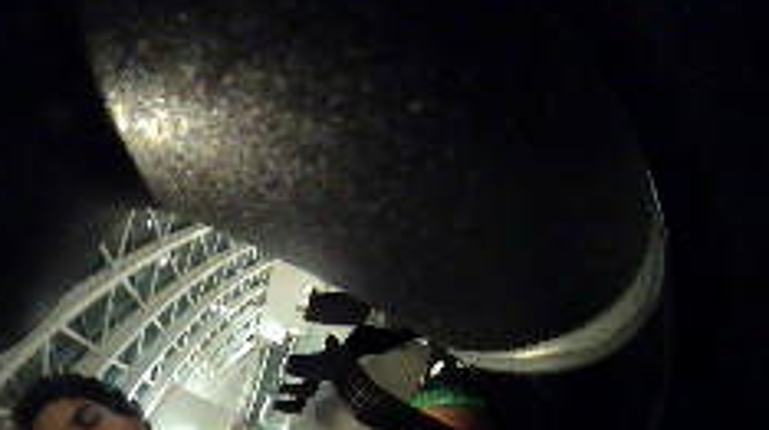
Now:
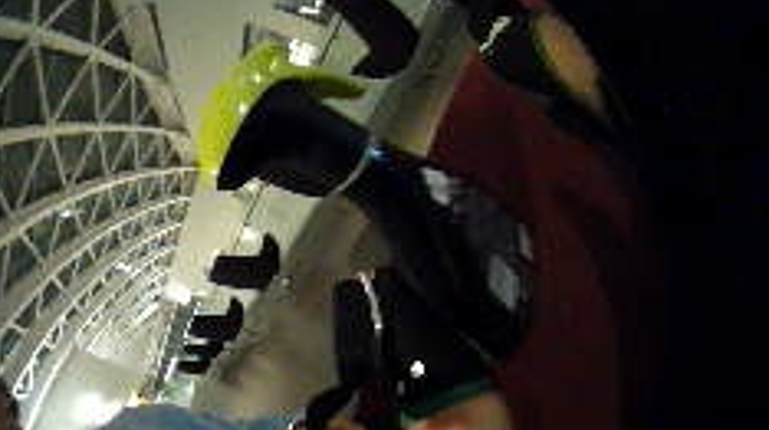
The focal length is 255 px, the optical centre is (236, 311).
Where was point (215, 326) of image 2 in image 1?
[310, 365]
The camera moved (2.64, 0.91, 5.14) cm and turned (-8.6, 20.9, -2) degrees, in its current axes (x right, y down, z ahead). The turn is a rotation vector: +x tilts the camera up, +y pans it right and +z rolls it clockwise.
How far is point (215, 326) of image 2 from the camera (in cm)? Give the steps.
Match in image 1: (310, 365)
Lens distortion: small
Corrected for the turn = (310, 365) rotated by (8.6, -20.9, 2) degrees = (213, 325)
Disparity in x = 213 - 215 = -2 px, too small to triangulate
Depth by eye ~ 314.6 cm
